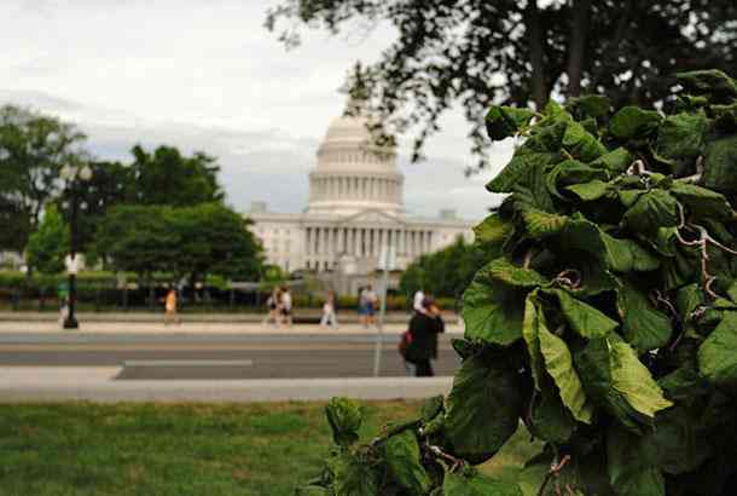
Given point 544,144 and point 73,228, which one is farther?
point 73,228

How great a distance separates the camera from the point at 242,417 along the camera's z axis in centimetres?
1038

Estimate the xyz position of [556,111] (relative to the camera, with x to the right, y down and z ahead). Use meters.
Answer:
(0.41, -0.29, 1.83)

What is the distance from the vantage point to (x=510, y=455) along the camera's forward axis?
28.7 ft

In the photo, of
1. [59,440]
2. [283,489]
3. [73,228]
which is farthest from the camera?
[73,228]

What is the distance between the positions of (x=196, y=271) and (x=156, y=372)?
2462 cm

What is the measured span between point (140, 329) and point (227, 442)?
20.4 metres

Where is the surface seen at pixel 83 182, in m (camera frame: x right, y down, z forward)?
(-10.69, -2.47, 31.89)

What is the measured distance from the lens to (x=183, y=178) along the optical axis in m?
79.2

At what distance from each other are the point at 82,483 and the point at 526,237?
6632 millimetres

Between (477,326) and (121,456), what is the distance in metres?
7.46

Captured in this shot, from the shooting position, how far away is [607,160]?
1666 millimetres

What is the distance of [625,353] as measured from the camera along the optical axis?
4.49 feet

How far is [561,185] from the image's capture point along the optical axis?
154 cm

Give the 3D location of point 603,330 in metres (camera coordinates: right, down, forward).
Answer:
(0.35, 0.12, 1.28)

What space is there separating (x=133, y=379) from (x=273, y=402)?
18.1 ft

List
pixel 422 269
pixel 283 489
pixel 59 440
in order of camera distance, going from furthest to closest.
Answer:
pixel 422 269
pixel 59 440
pixel 283 489

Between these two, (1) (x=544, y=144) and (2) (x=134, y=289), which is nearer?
(1) (x=544, y=144)

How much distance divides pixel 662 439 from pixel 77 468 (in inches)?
277

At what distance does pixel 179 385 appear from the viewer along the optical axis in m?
12.0

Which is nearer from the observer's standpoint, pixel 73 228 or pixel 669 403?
pixel 669 403

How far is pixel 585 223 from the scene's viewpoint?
1345mm

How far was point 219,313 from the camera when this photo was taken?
1369 inches
